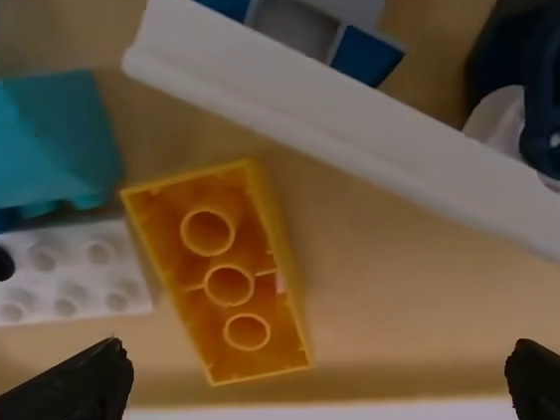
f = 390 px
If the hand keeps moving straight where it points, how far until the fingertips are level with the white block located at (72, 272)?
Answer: 1.2 inches
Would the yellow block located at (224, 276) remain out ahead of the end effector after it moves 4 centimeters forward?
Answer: no
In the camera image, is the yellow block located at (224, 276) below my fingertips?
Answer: no
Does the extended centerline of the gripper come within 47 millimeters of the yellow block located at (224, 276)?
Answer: yes
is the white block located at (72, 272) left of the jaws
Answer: yes
